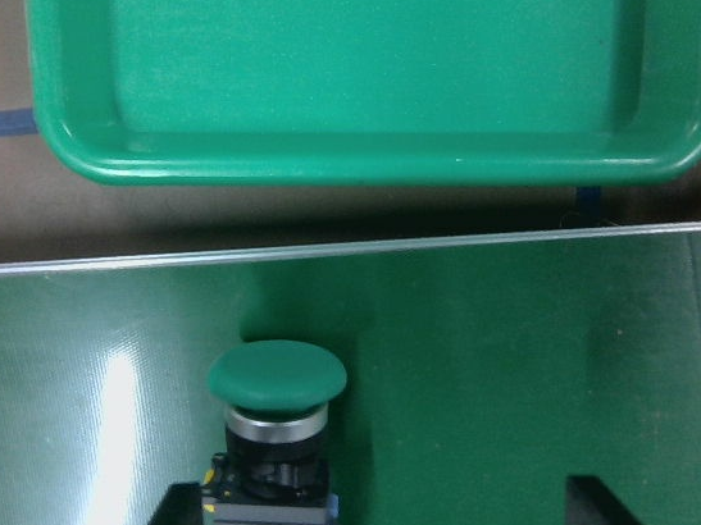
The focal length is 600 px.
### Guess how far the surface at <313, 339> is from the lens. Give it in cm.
18.4 cm

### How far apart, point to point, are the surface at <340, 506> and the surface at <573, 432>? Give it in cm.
7.9 cm

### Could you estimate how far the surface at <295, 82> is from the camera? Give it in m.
0.237 m

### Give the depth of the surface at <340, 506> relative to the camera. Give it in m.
0.192 m

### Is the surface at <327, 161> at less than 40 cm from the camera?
yes

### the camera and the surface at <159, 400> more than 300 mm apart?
no

